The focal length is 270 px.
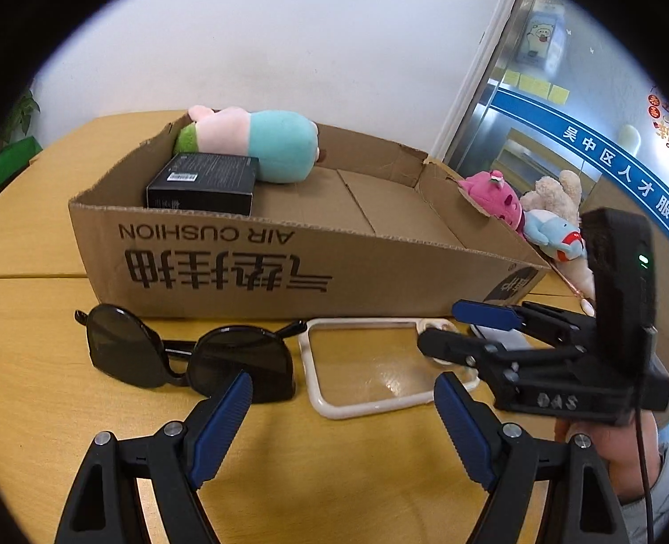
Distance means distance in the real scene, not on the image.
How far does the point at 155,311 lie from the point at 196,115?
26.2 centimetres

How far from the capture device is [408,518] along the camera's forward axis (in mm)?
107

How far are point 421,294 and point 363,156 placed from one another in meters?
0.343

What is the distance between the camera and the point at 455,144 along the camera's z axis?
97.6 cm

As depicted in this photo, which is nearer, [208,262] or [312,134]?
[208,262]

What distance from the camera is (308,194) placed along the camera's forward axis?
13.92 inches

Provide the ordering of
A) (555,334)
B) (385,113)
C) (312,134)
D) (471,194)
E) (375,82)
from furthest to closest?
1. (385,113)
2. (375,82)
3. (471,194)
4. (312,134)
5. (555,334)

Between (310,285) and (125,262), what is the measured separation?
116mm

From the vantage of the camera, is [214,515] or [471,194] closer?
[214,515]

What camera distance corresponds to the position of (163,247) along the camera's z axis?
0.123 meters

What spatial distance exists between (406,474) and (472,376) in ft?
0.362

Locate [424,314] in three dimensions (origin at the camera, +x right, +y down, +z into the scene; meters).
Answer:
(0.081, 0.037, 0.236)

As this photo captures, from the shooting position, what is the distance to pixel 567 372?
0.093 meters

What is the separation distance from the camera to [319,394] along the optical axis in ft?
0.502

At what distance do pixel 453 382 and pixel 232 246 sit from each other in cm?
12.3

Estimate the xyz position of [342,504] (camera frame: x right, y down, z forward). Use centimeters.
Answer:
(0.3, 12.6, 10.9)

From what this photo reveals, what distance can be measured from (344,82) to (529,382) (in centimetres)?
95.9

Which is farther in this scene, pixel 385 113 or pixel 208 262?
pixel 385 113

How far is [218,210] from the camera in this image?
223 millimetres

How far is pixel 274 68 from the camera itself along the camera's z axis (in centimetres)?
67.2

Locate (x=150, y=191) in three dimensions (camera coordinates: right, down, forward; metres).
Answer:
(-0.160, -0.074, 0.193)

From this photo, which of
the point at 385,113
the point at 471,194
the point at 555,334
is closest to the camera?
the point at 555,334

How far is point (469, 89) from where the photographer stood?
2.705ft
